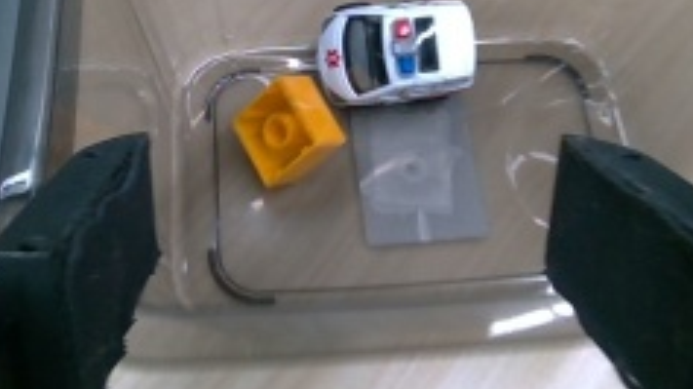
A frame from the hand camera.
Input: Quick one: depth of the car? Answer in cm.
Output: 24.6cm
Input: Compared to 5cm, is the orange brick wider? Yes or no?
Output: no
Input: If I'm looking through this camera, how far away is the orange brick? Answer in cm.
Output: 25.2cm
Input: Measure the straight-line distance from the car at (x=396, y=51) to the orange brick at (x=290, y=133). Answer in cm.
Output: 5.2cm
